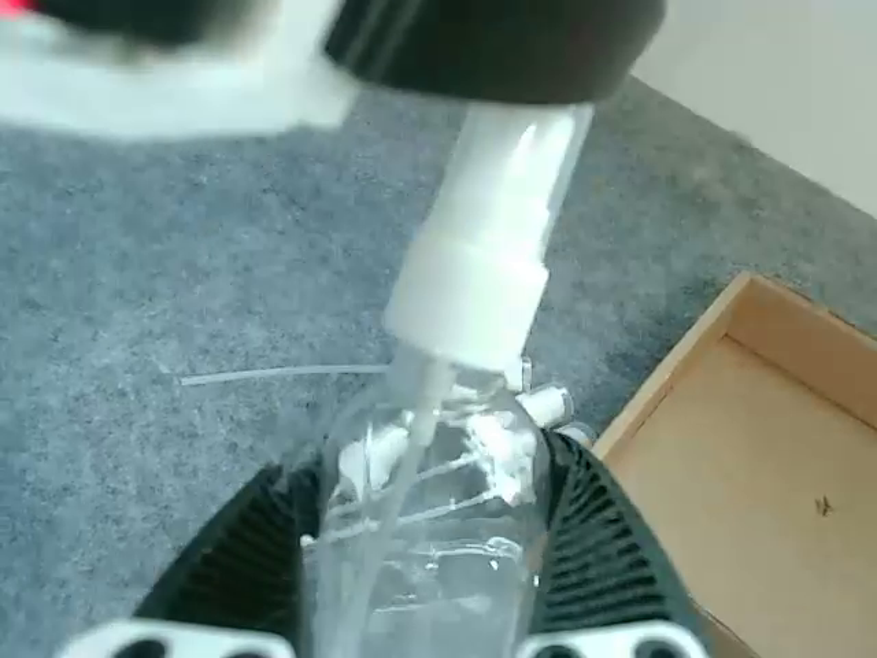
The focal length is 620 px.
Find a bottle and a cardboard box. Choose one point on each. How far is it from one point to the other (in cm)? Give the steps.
Bottle: pixel (448, 590), depth ≈ 11.2 cm
Cardboard box: pixel (742, 448), depth ≈ 26.9 cm
Difference across the image ≈ 12.6 cm
Depth difference = 26.9 − 11.2 = 15.7 cm
Distance = √(difference across the image² + depth difference²) = √(12.6² + 15.7²) = 20.1 cm
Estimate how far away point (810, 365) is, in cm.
28.7
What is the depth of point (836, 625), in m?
0.23
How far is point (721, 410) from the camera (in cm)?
28.1
